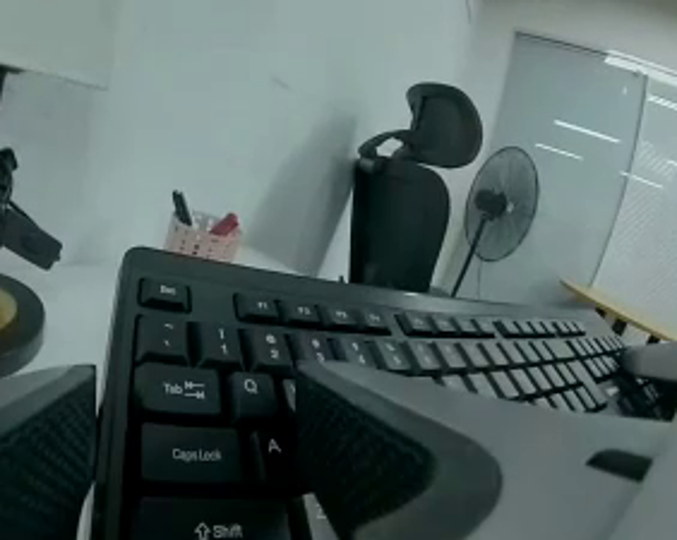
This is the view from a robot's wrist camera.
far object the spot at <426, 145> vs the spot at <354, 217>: spot at <354, 217>
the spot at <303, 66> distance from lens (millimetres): 616
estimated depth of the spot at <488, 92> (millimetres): 2722
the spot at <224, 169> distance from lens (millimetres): 531
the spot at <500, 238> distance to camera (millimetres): 2713
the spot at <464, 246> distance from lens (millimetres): 2998
